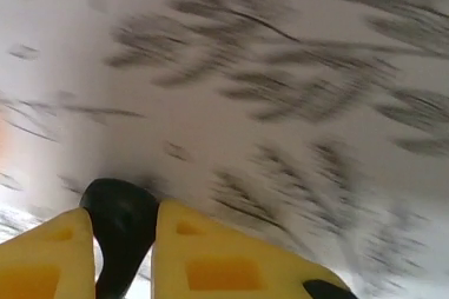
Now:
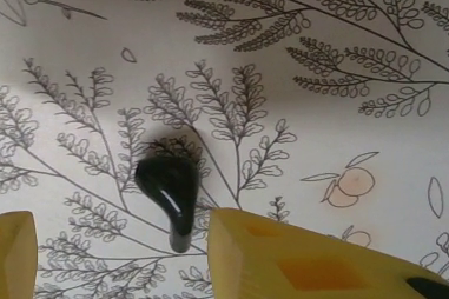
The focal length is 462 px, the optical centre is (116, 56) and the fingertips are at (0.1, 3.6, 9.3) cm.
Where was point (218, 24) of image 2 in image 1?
[276, 94]
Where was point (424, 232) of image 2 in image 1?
out of view
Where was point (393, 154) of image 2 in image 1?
out of view
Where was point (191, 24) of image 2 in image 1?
[243, 101]
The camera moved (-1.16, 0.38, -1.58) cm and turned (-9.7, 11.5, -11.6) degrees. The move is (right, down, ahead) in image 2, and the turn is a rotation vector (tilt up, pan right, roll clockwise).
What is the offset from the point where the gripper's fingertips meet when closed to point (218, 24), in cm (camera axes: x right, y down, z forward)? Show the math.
In image 1: (276, 94)
Lens distortion: small
With the camera's turn undone = (276, 94) rotated by (9.7, -11.5, 11.6) degrees = (175, 37)
Shift in x = 175 - 218 = -43 px
Pixels from centre = 175 - 116 = 59 px
Depth = (focal length * move right - pixels from centre * move ahead) / shift = (462 * (-1.16) - 59 * (-1.58)) / (-43) = (-535.92 - (-93.22)) / (-43) = -442.7 / (-43) = 10.3 cm
Right of the camera = (x - centre x) * depth / focal length = (218 - 116) * 10.3 / 462 = 2.3 cm
Down from the camera = (y - centre y) * depth / focal length = (24 - 56) * 10.3 / 462 = -0.7 cm
From the fingertips = (right, down, depth) - fingertips = (2.3, -0.7, 10.3) - (0.1, 3.6, 9.3) = (2.2, -4.3, 1.0) cm
Would the fingertips close on that exact spot? no
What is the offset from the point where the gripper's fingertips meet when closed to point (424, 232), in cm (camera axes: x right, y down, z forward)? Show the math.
In image 1: out of view, so can't triangulate
Estimated depth ≈ 12.4 cm
Right of the camera ≈ 8.4 cm
Down from the camera ≈ 4.8 cm
From the fingertips = (right, down, depth) - fingertips = (8.4, 4.8, 12.4) - (0.1, 3.6, 9.3) = (8.3, 1.2, 3.1) cm
Would the fingertips close on that exact spot? no
